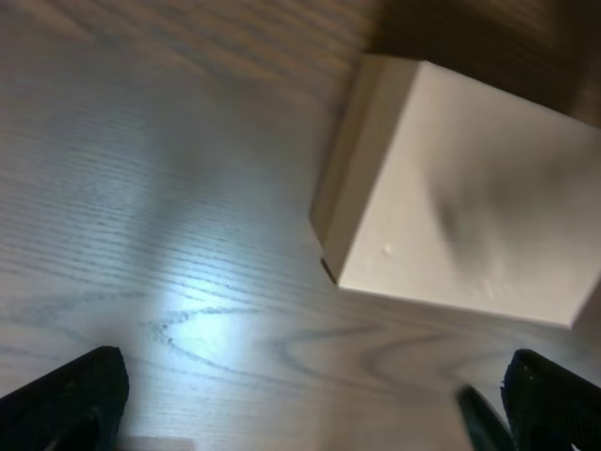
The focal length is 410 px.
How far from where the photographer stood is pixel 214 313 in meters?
0.359

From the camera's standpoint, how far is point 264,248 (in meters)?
0.343

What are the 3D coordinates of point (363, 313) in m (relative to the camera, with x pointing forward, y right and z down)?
(0.390, 0.061, 0.085)

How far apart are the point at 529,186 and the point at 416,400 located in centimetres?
30.6

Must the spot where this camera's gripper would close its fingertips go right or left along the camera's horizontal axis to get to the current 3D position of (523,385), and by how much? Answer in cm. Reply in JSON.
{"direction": "right", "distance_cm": 4.7}

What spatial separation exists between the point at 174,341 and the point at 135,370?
46mm

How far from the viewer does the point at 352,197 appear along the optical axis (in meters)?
0.252

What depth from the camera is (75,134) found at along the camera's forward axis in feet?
0.926

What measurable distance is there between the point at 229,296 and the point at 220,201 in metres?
0.088

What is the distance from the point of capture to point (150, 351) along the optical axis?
0.363 m

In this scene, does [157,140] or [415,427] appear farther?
[415,427]

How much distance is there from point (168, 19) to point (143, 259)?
0.582 feet

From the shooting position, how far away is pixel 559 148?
0.235m

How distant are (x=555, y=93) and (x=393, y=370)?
0.304 meters

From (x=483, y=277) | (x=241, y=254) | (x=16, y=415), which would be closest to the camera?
(x=16, y=415)

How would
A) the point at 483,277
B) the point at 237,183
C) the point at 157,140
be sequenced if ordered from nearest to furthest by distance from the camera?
the point at 483,277
the point at 157,140
the point at 237,183

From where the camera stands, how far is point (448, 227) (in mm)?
243

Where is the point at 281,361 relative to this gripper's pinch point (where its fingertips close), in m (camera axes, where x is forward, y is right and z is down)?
(0.300, -0.021, 0.098)

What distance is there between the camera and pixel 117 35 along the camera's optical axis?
26.3cm

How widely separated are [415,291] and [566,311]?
0.425 ft

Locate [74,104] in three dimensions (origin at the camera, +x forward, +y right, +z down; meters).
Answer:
(0.275, -0.151, -0.081)

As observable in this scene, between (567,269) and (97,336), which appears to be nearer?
(567,269)

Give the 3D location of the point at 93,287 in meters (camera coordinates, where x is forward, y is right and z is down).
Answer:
(0.329, -0.166, 0.050)

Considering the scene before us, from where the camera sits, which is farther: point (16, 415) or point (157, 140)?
point (157, 140)

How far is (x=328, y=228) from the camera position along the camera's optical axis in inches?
11.23

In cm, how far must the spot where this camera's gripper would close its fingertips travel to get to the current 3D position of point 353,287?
15.7

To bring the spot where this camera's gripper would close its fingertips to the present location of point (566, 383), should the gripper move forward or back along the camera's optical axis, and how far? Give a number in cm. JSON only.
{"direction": "back", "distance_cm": 2.1}
